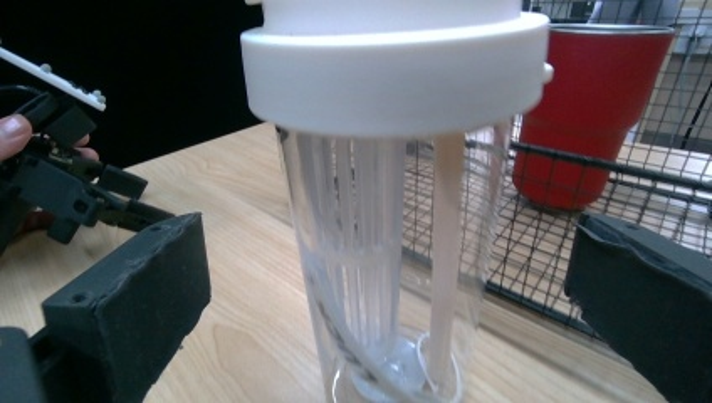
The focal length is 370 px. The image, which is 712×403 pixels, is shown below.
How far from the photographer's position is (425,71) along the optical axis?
73 mm

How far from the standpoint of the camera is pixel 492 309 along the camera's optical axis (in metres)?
0.22

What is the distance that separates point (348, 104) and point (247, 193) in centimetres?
31.7

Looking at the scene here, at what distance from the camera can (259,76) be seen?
8.8 cm

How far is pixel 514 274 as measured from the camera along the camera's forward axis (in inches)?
9.76

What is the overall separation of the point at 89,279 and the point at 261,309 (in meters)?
0.18

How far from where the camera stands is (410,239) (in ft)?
0.33

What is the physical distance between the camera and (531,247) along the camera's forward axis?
0.26m

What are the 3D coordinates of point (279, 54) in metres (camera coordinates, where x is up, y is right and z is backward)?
(0.032, -0.016, -0.079)

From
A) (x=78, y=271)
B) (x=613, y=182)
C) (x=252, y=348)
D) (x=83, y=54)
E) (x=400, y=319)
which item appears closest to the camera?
(x=400, y=319)

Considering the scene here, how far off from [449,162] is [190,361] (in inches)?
7.57

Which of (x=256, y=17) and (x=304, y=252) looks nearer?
(x=304, y=252)

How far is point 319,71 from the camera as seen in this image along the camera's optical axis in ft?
0.25

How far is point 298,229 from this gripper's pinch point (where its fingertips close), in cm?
2.8

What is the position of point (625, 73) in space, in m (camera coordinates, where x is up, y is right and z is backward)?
(0.082, 0.172, -0.231)

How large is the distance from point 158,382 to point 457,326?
0.550ft

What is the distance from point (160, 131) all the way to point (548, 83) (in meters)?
1.04

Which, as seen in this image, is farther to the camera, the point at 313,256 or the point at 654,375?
the point at 313,256

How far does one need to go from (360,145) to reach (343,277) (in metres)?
0.04

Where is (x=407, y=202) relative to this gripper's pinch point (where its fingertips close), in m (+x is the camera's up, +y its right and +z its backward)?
(0.006, 0.004, 0.019)

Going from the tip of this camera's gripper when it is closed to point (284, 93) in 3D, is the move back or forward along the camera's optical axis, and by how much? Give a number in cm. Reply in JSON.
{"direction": "back", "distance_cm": 3.0}

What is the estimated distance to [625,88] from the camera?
235mm

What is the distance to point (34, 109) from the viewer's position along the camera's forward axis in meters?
0.24

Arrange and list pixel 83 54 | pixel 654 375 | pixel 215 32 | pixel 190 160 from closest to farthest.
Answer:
1. pixel 654 375
2. pixel 190 160
3. pixel 83 54
4. pixel 215 32

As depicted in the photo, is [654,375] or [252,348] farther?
[252,348]

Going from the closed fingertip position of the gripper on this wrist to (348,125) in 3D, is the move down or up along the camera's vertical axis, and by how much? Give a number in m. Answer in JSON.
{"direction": "up", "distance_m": 0.023}

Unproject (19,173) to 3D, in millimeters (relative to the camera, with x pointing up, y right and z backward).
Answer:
(18, -224, -242)
